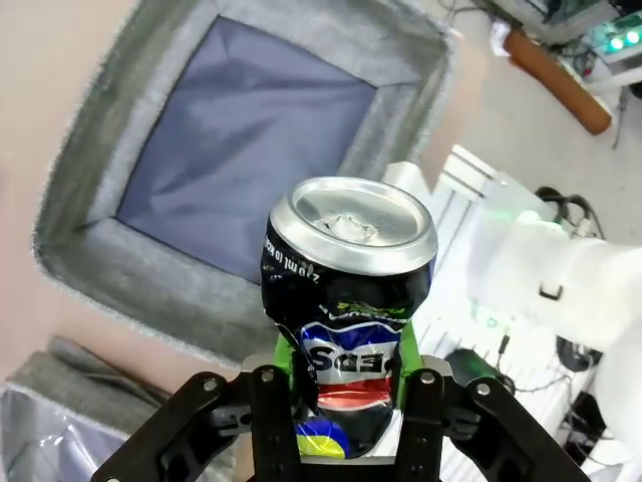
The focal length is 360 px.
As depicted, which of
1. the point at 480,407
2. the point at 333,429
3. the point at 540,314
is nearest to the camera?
the point at 480,407

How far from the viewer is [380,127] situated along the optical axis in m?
0.299

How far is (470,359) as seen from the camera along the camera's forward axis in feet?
1.521

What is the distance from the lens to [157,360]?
312 millimetres

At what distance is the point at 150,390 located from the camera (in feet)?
1.011

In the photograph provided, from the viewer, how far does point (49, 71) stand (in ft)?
0.866

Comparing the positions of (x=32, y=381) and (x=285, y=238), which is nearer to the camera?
(x=285, y=238)

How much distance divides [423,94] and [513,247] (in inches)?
10.15

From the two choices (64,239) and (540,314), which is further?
(540,314)

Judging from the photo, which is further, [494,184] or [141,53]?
[494,184]

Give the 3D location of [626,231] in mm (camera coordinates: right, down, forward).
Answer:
(1416, -69, 1258)

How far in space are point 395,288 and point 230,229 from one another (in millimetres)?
223

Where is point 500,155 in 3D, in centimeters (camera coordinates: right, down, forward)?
(62.0, -31.5, 112.8)

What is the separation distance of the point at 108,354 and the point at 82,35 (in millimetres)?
322

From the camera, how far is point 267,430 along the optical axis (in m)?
0.087

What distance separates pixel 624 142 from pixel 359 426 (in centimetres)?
185.2

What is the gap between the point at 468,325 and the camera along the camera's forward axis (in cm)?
48.3

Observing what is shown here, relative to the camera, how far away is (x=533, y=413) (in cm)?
56.3

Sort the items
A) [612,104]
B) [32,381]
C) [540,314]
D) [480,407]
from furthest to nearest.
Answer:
[612,104], [540,314], [32,381], [480,407]

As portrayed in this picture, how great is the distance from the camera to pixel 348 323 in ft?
0.352

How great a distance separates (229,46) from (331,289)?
27.3 cm

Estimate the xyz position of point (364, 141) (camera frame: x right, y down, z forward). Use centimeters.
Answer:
(3.7, -9.0, 30.2)

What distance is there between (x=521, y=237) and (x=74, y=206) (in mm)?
483
